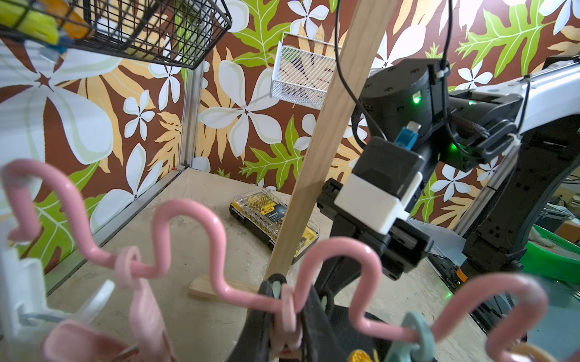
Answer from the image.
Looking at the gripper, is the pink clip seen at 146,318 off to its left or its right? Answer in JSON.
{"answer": "left"}
